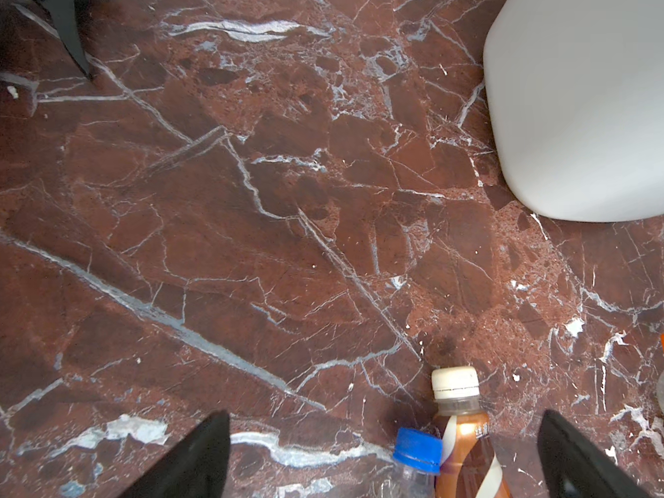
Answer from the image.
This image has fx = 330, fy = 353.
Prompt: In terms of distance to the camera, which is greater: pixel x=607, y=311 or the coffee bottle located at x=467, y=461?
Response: pixel x=607, y=311

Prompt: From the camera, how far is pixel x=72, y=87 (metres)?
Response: 0.253

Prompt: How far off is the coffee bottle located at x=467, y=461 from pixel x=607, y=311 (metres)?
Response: 0.207

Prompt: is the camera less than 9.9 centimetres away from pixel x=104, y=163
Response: no

